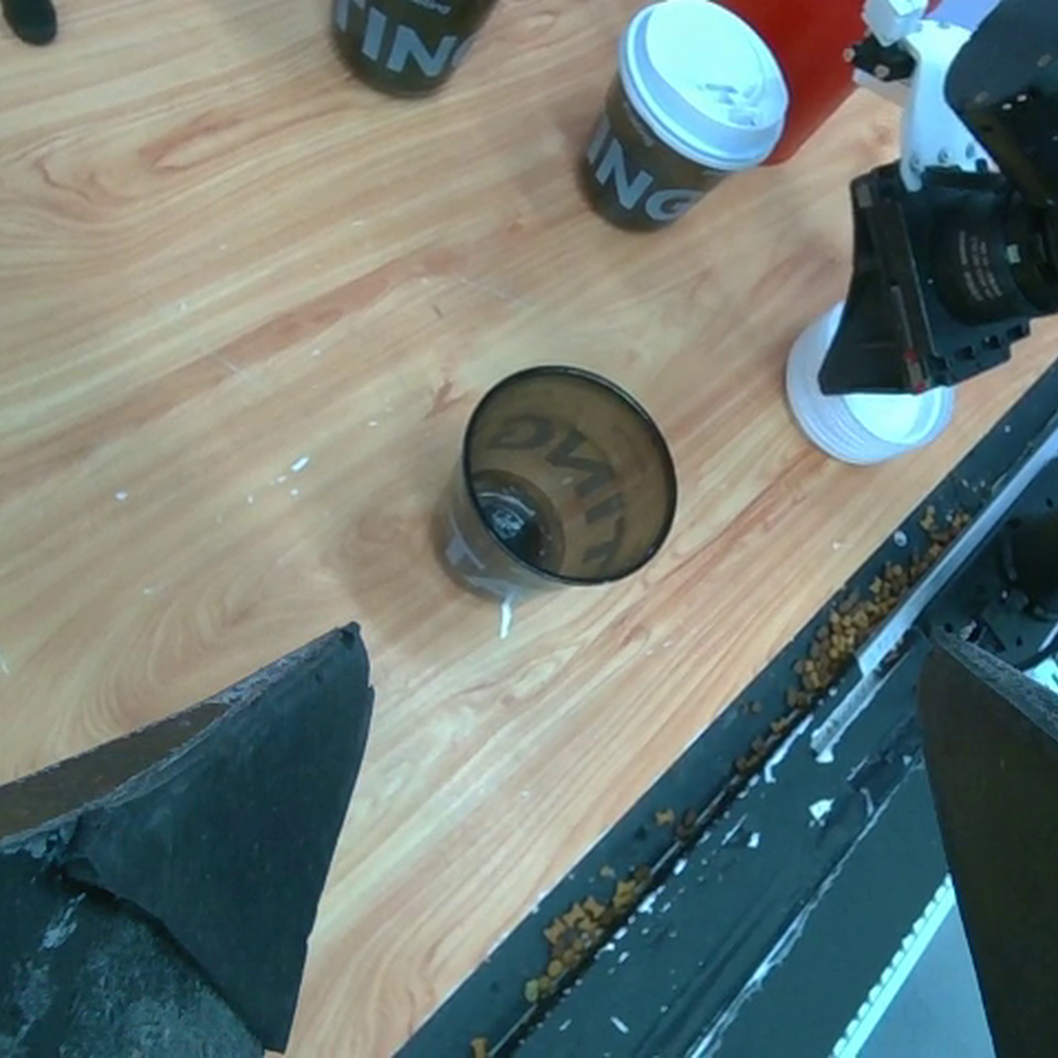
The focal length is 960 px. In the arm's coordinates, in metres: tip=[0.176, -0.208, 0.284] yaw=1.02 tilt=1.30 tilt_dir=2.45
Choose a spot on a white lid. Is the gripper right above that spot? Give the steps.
White lid: pixel (702, 78)
Spot straight below the gripper: (338, 804)
Offset right in the picture ≈ 0.107 m
Offset up in the picture ≈ 0.325 m
Picture right, in the arm's axes = (cos(yaw), sin(yaw)) = (cos(1.02), sin(1.02)) = (0.523, 0.852)
Picture up, in the arm's axes = (-sin(yaw), cos(yaw)) = (-0.852, 0.523)
Move = offset right × picture right + offset up × picture up = 0.107 × (0.523, 0.852) + 0.325 × (-0.852, 0.523) = (-0.221, 0.261) m
New position = tip + move = (0.176, -0.208) + (-0.221, 0.261) = (-0.045, 0.053) m
Distance to move = √((-0.221)² + 0.261²) = 0.342 m
Lined up (within 0.02 m)? 0.342 ≥ 0.02, so no
